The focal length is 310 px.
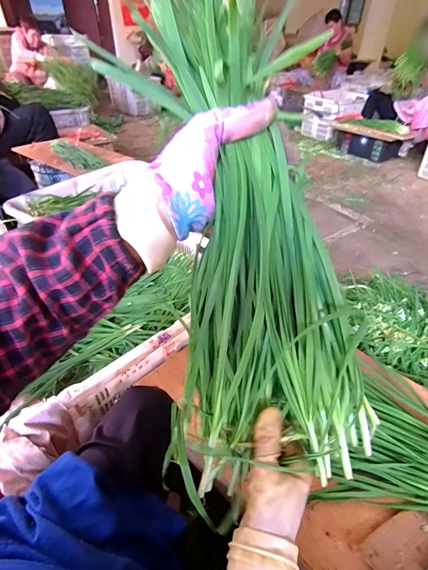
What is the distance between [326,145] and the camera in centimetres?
259.3

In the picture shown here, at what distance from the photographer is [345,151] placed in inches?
97.30

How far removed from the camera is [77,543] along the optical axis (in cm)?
32.4

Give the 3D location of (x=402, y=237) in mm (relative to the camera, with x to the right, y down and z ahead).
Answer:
(955, -224, 1622)

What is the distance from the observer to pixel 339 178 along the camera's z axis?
212.7 centimetres

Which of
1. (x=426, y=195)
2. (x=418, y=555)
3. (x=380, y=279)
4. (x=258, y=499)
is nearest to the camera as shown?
(x=258, y=499)

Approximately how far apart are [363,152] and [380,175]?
0.345m

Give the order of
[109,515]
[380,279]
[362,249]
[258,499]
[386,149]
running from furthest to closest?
[386,149]
[362,249]
[380,279]
[109,515]
[258,499]

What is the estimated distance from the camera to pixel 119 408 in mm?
463

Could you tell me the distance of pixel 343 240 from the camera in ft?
5.335

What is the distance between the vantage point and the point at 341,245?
159.0cm

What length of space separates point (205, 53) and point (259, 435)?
1.047 feet

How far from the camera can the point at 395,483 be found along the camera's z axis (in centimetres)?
48.6

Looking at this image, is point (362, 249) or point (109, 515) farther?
point (362, 249)

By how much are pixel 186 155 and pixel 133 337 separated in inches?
21.48

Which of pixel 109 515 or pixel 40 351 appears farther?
pixel 109 515

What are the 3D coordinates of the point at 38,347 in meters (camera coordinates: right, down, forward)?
(-0.161, 0.060, 0.282)

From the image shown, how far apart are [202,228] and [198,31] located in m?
0.144

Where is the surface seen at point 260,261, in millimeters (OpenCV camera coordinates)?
(40, -18, 276)

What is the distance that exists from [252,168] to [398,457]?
534 mm

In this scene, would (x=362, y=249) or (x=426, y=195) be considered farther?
(x=426, y=195)

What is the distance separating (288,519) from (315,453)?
0.205ft

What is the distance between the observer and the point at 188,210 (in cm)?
27.2
